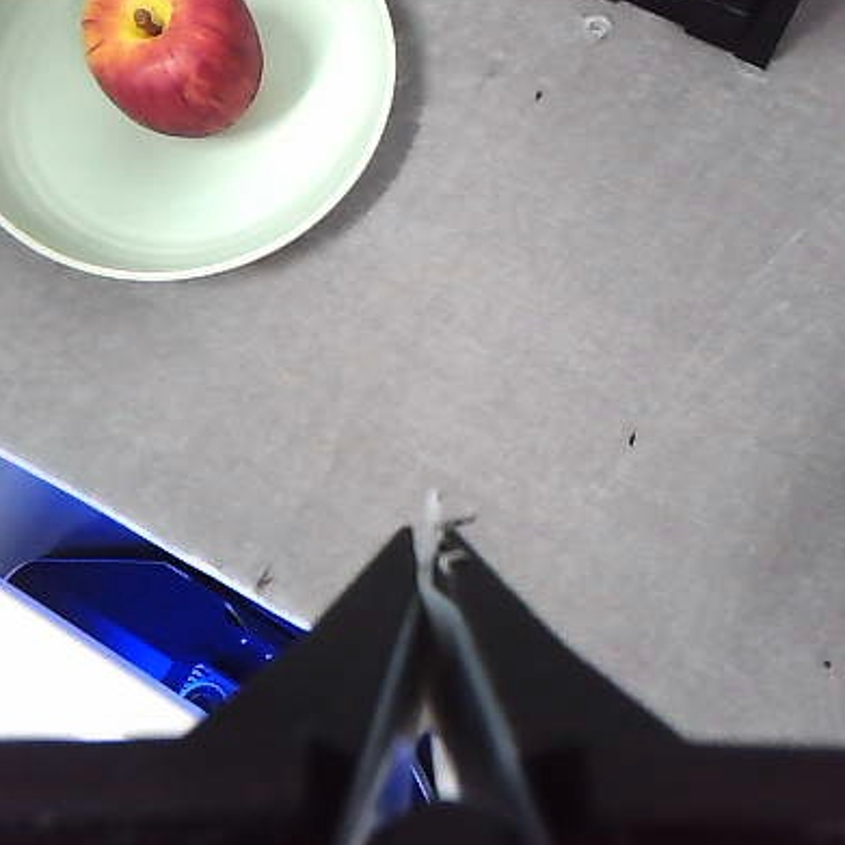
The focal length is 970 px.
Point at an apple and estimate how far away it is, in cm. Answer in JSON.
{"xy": [169, 37], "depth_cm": 38.5}
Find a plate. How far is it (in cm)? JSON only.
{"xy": [106, 195], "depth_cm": 43.8}
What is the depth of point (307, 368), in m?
0.421
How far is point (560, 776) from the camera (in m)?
0.064
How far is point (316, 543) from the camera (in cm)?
40.1
